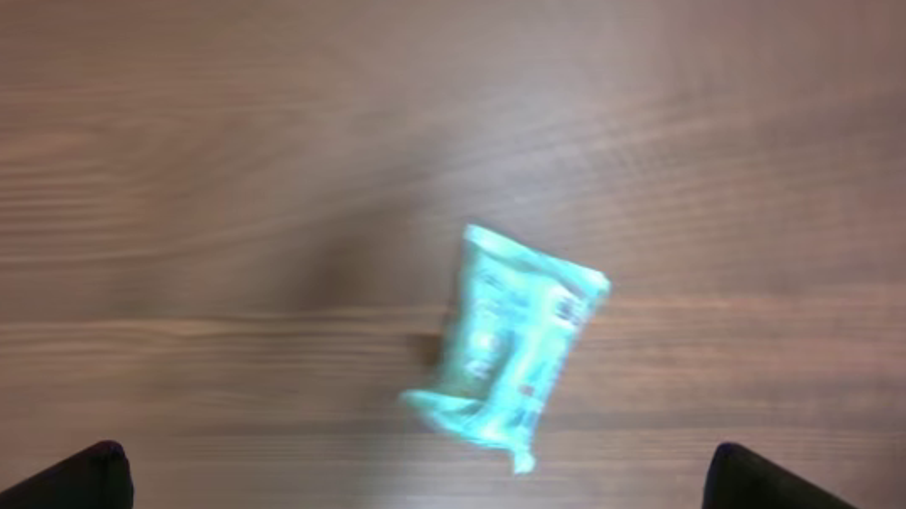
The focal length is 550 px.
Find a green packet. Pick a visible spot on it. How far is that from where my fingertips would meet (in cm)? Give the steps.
Where the fingertips would meet: pixel (402, 474), depth ≈ 9.5 cm
Green packet: pixel (532, 295), depth ≈ 32.1 cm
Ahead = object depth − fingertip depth = 32.1 − 9.5 = 22.6 cm
Right of the fingertips ≈ 7.3 cm
Down from the fingertips ≈ -2.5 cm
Straight-line distance = √(ahead² + right² + down²) = √(22.6² + 7.3² + (-2.5)²) = 23.9 cm
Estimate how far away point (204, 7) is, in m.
0.326
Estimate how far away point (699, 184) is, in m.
0.323
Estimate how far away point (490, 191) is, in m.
0.329
